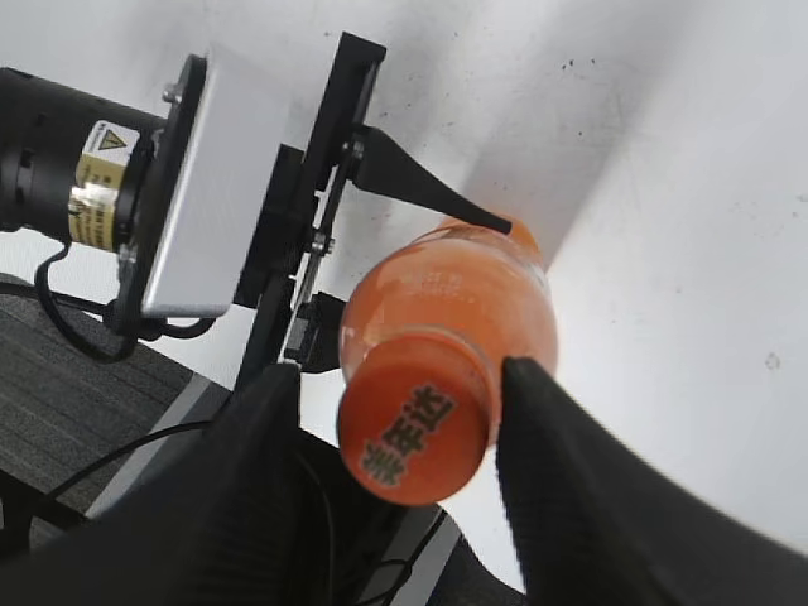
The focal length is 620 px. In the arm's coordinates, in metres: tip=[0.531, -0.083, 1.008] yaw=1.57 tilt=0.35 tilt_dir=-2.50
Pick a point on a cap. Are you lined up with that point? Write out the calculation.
Cap: pixel (415, 436)
Where the gripper would land: (401, 410)
Gap right in the image ≈ 0.004 m
Gap up in the image ≈ -0.001 m
Image right, in the arm's axes = (cos(yaw), sin(yaw)) = (cos(1.57), sin(1.57)) = (0.001, 1.000)
Image up, in the arm's axes = (-sin(yaw), cos(yaw)) = (-1.000, 0.001)
Move = gap right × image right + gap up × image up = 0.004 × (0.001, 1.000) + (-0.001) × (-1.000, 0.001) = (0.001, 0.004) m
New position = tip + move = (0.531, -0.083) + (0.001, 0.004) = (0.532, -0.079) m
Length of the move = √(0.001² + 0.004²) = 0.004 m
Lined up (within 0.02 m)? 0.004 < 0.02, so yes
